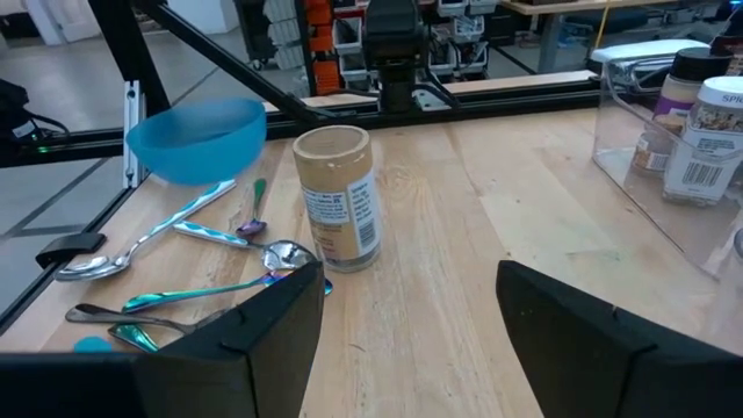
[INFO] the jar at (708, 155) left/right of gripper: Right.
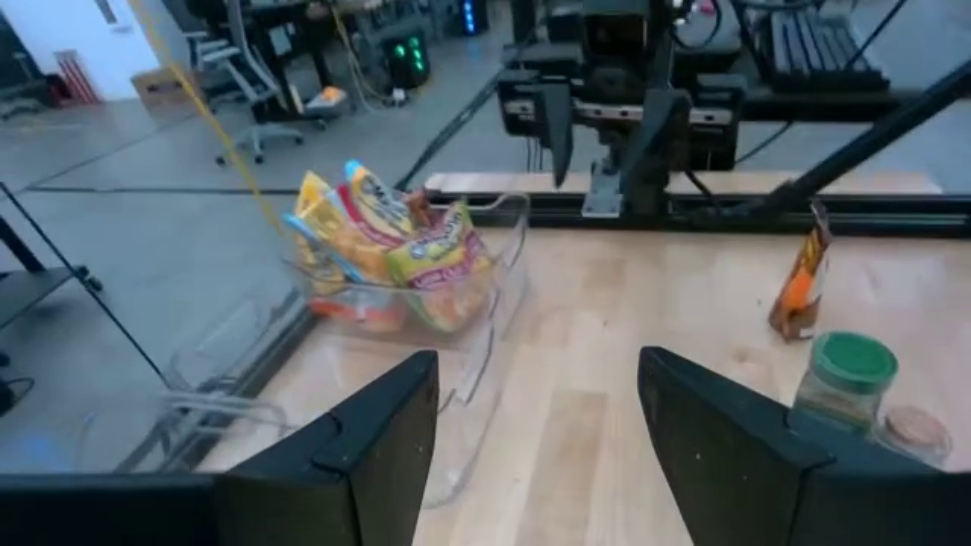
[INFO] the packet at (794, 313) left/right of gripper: Right.
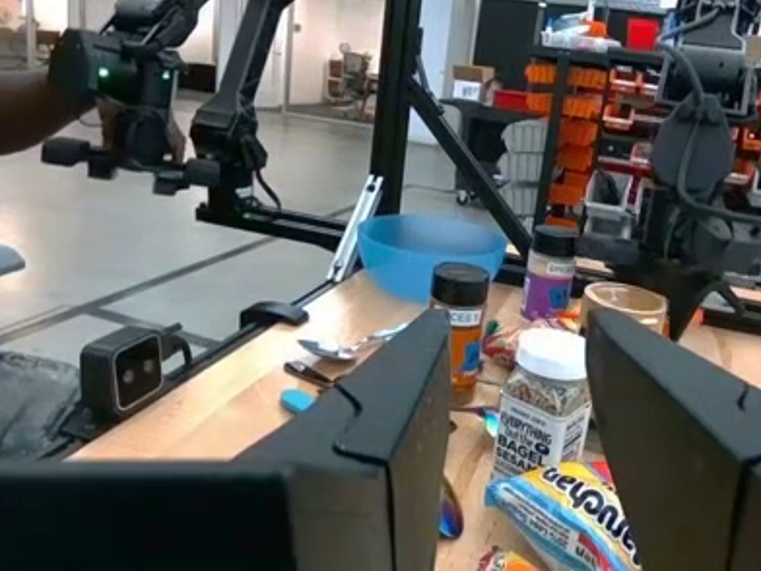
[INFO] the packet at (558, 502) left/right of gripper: Right.
